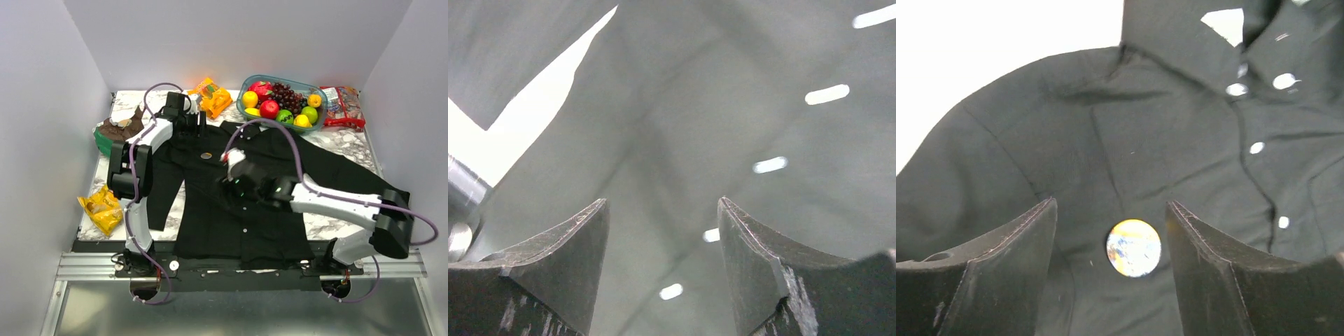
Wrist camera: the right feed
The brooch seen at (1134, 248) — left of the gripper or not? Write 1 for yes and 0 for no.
0
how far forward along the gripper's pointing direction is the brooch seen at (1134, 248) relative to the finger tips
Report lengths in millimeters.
15 mm
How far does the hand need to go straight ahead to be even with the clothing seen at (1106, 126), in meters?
0.08 m
